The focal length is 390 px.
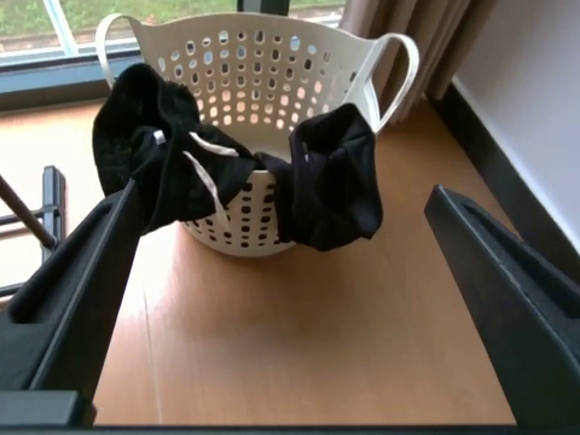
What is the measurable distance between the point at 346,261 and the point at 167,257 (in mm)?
383

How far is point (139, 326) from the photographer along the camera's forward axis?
71.6 cm

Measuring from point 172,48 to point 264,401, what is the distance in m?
0.638

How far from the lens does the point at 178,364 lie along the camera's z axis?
68.1 centimetres

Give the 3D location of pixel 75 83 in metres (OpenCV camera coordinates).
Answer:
(-0.542, -0.338, 0.936)

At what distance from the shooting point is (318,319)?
76.9cm

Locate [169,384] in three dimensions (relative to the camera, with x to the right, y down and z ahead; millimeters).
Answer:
(-209, 291, 658)

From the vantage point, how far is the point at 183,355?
691 millimetres

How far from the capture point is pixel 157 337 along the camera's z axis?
2.318 feet

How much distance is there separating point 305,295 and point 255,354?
0.520ft

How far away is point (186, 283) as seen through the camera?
77.6 cm

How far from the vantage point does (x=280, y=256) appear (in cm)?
83.7

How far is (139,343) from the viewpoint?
69.5 cm

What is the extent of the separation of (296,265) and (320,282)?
6.2cm

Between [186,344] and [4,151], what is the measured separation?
61.3cm

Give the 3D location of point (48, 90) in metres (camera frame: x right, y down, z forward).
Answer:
(-0.606, -0.321, 0.924)

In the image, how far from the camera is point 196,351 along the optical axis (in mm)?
699

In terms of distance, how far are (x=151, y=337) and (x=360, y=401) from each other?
39.1 centimetres
